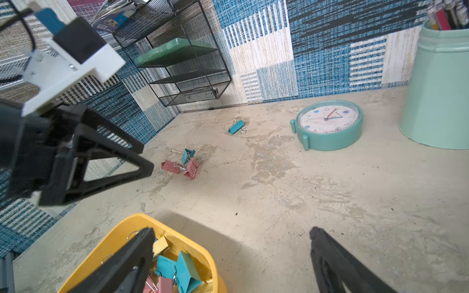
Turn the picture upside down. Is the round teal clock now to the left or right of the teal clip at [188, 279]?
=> left
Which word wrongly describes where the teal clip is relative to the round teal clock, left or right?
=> right
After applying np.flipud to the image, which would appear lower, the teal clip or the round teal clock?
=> the round teal clock
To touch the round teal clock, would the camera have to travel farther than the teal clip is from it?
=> yes
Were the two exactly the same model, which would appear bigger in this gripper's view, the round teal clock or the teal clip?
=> the teal clip
